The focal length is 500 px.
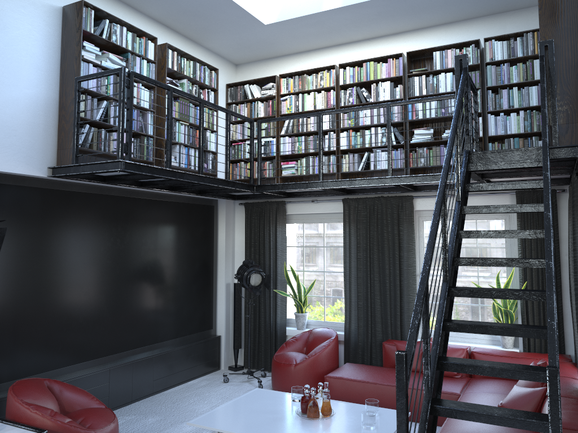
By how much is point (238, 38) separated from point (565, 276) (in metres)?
4.91

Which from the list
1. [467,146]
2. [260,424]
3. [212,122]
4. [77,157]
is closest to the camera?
[467,146]

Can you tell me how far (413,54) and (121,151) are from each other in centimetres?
382

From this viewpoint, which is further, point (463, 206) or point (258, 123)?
point (258, 123)

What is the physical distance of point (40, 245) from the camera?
4780 millimetres

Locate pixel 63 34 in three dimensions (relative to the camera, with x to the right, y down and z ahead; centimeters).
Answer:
(-222, -160, 493)

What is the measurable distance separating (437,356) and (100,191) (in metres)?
4.09

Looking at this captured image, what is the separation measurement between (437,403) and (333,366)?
11.8ft

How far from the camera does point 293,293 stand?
6.86 metres

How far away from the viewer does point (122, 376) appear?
5.51 m

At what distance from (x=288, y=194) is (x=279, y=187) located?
0.94 meters

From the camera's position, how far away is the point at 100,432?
380cm

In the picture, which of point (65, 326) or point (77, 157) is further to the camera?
point (65, 326)

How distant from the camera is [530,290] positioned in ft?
9.30

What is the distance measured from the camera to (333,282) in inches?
270

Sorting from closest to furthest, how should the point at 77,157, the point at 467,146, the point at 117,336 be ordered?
the point at 467,146 → the point at 77,157 → the point at 117,336

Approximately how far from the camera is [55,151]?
15.9ft

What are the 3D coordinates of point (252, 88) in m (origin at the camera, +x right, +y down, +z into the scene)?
(-0.53, -1.56, 7.23)

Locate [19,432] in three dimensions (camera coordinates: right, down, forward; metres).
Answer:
(-1.83, 1.60, 3.39)

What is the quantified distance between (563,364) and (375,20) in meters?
4.33

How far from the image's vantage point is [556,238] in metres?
5.43

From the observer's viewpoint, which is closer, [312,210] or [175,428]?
[175,428]

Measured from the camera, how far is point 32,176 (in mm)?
4679
